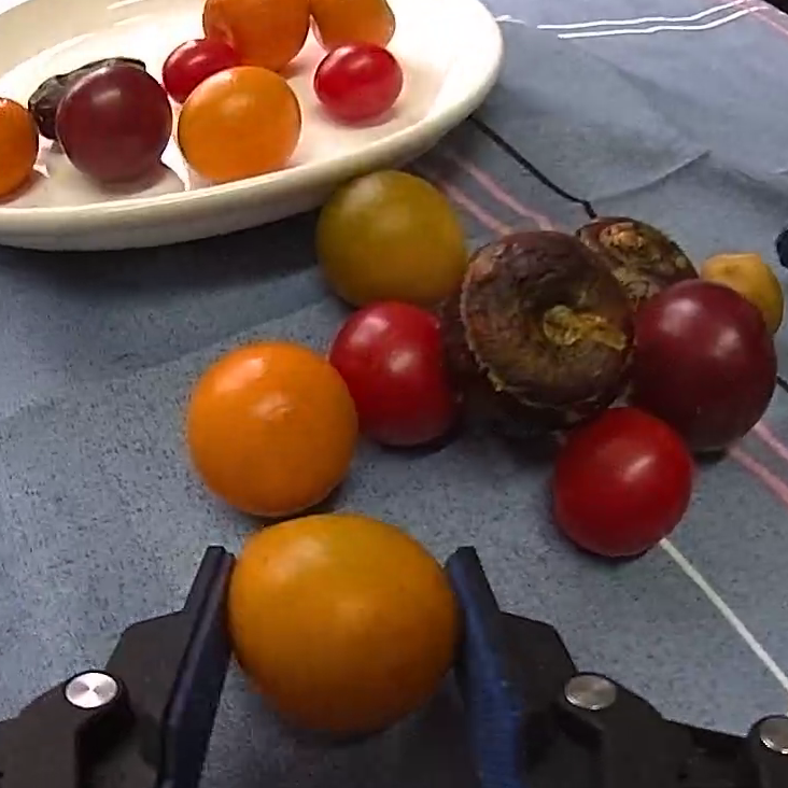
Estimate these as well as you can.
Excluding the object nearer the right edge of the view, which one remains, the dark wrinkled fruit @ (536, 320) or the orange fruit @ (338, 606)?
the orange fruit
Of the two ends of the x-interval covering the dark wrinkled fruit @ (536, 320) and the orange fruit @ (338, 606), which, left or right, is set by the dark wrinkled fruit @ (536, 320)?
right
